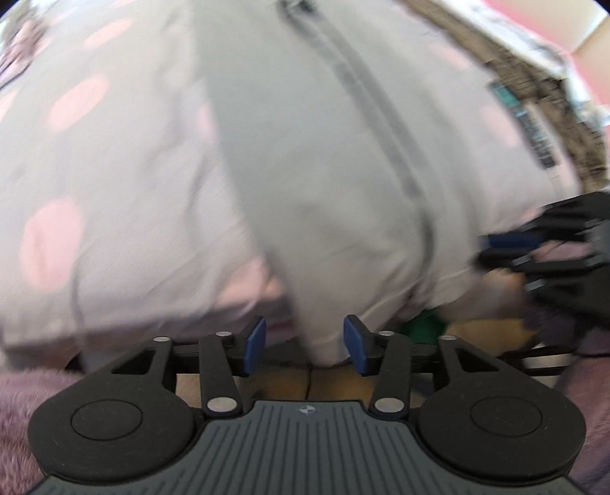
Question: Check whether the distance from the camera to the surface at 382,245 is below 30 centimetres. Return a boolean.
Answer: true

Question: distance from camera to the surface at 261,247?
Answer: roughly 16.7 centimetres

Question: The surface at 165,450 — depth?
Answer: roughly 4.2 centimetres

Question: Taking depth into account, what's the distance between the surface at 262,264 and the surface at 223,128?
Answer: roughly 10.4 centimetres

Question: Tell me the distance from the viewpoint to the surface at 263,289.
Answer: roughly 16.4 centimetres

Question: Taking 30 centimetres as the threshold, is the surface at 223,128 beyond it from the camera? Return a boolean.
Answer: false

